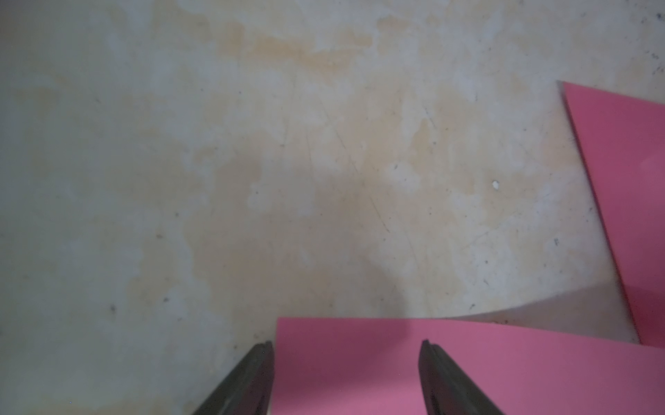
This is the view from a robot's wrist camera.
Please report the distance between the fingertips and the pink sheet @ 610,150. Tell me briefly.
16.6 cm in a straight line.
Give the distance from the end effector fingertips to the pink paper @ 345,362. Answer in a sentence.
I'd put it at 0.9 cm.
